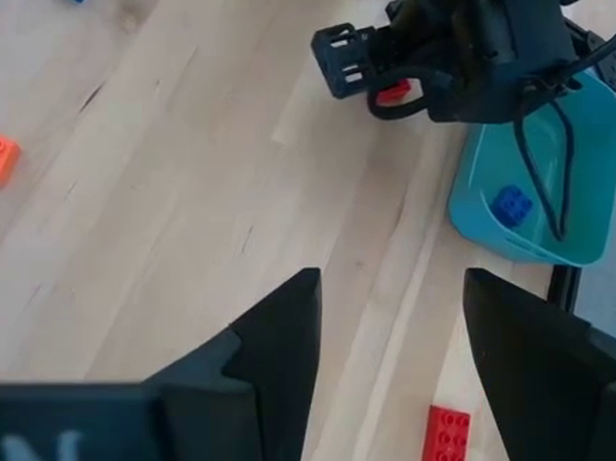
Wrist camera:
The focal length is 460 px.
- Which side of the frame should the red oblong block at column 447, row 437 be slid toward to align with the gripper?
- left
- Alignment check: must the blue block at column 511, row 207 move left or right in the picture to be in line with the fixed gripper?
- left
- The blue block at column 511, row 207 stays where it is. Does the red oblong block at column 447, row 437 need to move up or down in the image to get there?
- up
